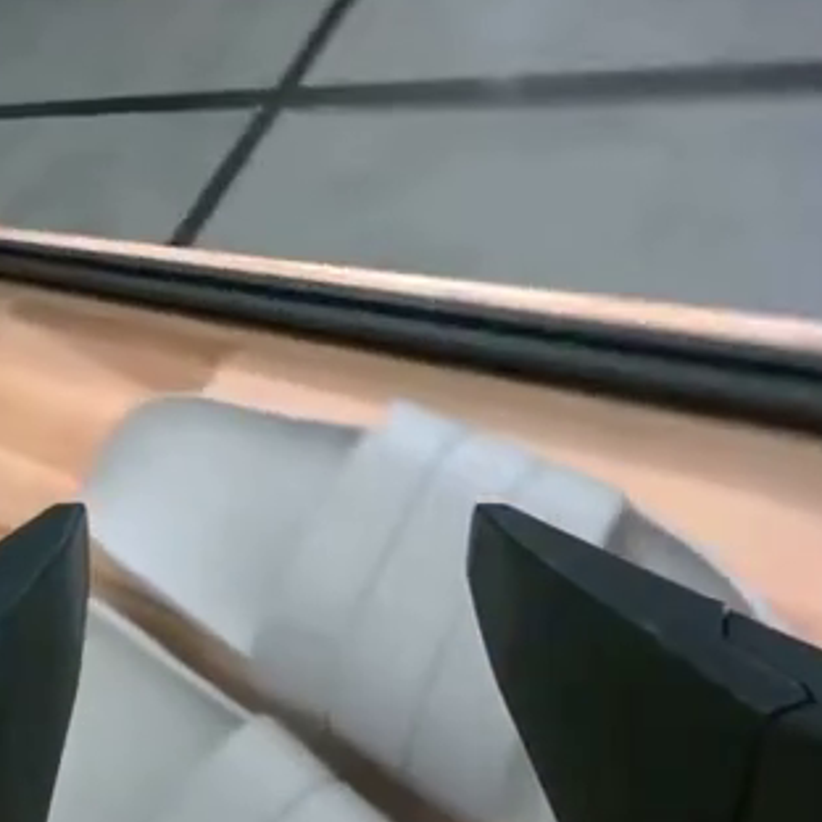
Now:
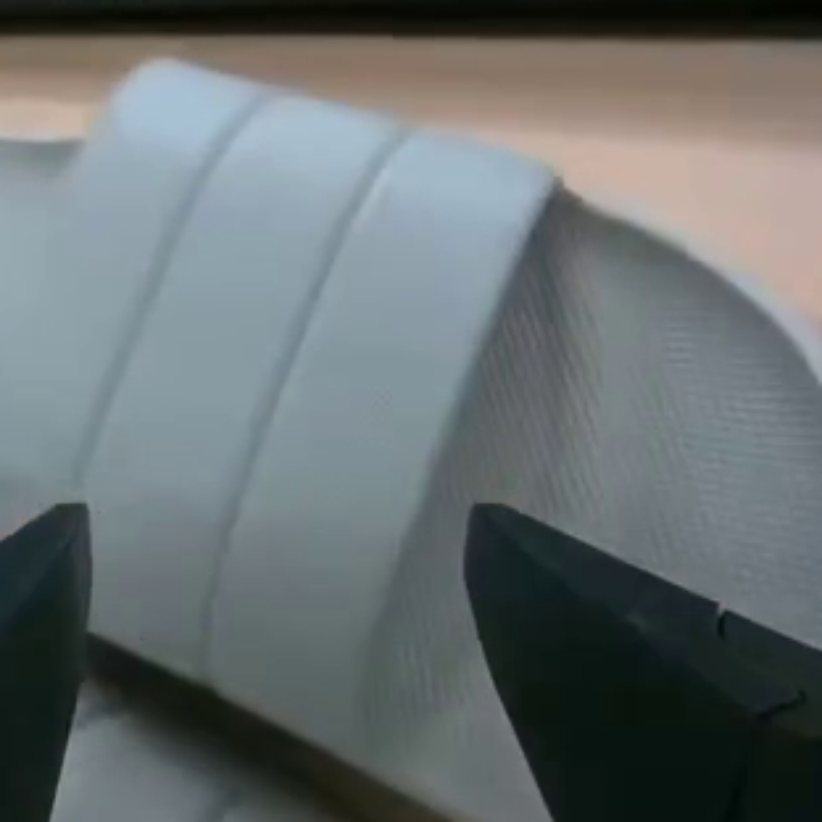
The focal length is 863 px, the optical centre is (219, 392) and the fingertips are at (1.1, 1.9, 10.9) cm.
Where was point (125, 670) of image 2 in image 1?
[356, 771]
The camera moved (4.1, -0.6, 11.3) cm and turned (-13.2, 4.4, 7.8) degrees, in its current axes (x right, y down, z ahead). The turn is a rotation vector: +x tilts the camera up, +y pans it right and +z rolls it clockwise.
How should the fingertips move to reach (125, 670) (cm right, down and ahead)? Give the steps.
Same point in image 1: (356, 771)
Lens distortion: small
With the camera's turn undone = (356, 771) rotated by (13.2, -4.4, -7.8) degrees = (315, 534)
Shift in x = 315 - 125 = 190 px
Pixels from centre = 315 - 219 = 96 px
Depth = (focal length × move right - pixels from centre × move ahead) / shift = (863 × 4.1 - 96 × 11.3) / 190 = (3538.3 - 1084.8) / 190 = 2453.5 / 190 = 12.9 cm
Right of the camera = (x - centre x) × depth / focal length = (125 - 219) × 12.9 / 863 = -1.4 cm
Down from the camera = (y - centre y) × depth / focal length = (670 - 392) × 12.9 / 863 = 4.2 cm
Offset = (right, down, depth) - fingertips = (-1.4, 4.2, 12.9) - (1.1, 1.9, 10.9) = (-2.5, 2.3, 2.0) cm
Would closing now pinch that exact spot? no
